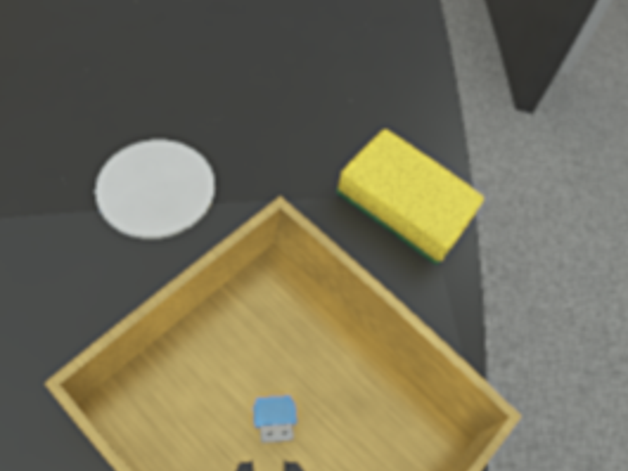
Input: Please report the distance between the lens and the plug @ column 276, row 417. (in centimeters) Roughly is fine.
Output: about 39 centimetres
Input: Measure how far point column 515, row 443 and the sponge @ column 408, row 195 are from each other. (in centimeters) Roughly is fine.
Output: about 83 centimetres
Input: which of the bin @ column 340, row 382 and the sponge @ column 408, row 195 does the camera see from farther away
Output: the sponge
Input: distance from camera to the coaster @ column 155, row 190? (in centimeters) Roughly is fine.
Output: about 48 centimetres
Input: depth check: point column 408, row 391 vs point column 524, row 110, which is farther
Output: point column 524, row 110
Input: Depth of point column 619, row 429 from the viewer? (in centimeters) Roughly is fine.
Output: about 115 centimetres
